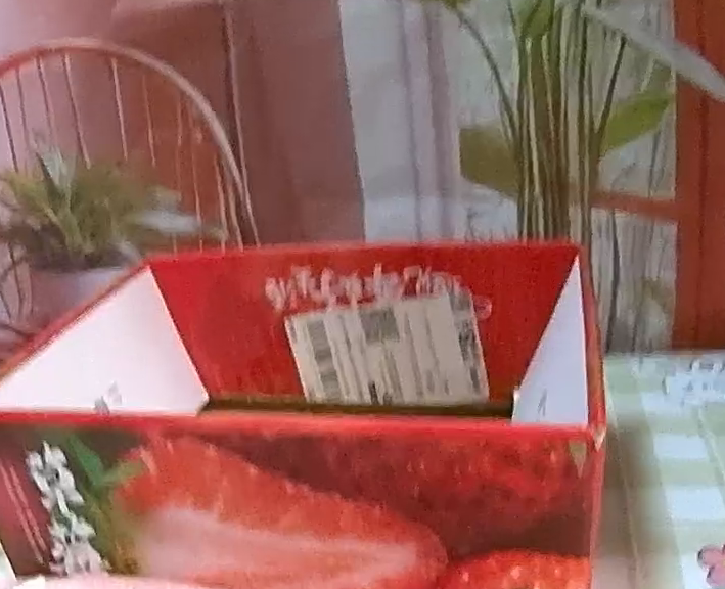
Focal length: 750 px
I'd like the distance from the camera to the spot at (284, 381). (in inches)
22.0
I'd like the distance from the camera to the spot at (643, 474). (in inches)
17.7
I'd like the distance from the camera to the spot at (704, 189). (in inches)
24.8
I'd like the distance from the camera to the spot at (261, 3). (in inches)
26.7
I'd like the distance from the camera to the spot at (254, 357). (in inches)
22.1
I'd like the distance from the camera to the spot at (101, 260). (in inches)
32.5
